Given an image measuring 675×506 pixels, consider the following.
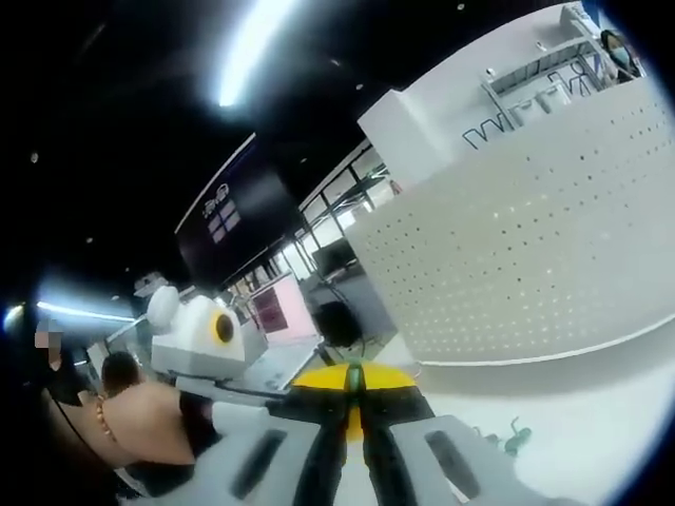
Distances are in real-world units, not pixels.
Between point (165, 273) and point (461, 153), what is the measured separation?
257.06 inches

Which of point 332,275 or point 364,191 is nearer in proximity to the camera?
point 332,275

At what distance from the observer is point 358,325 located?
2643mm

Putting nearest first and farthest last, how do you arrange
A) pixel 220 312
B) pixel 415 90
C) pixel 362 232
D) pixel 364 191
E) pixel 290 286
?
pixel 220 312
pixel 362 232
pixel 290 286
pixel 415 90
pixel 364 191

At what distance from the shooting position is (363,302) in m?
2.609

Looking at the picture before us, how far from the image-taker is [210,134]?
178.5 centimetres

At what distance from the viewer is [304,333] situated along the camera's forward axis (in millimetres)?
705

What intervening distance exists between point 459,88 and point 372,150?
202.1cm

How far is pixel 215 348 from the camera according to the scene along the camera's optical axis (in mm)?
129

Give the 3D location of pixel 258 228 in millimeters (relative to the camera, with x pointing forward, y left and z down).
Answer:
(600, 266, -87)

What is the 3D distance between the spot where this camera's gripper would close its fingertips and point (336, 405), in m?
0.065

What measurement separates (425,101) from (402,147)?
720 millimetres

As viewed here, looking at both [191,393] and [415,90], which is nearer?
[191,393]

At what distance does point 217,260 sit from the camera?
0.684 metres

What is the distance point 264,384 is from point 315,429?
2.124 ft

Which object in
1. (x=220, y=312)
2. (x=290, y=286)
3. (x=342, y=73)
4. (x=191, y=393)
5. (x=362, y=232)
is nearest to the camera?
(x=191, y=393)

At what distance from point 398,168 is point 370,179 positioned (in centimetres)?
131.6

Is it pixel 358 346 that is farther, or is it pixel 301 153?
pixel 301 153

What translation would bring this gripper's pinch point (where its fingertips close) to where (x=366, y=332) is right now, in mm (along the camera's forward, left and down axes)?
(2548, -173, 866)

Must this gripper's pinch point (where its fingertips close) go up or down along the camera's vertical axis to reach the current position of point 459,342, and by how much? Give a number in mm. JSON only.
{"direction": "down", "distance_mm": 109}

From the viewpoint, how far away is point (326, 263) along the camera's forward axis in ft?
10.079

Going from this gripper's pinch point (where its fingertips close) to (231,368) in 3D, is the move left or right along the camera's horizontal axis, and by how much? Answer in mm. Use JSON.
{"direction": "left", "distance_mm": 105}

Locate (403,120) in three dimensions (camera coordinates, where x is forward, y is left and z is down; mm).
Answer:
(2354, -644, -1722)

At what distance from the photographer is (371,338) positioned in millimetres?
2675

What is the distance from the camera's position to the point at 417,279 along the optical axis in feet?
1.296

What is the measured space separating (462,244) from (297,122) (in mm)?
2812

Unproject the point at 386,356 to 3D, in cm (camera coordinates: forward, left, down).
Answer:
(60.7, -10.2, 28.9)
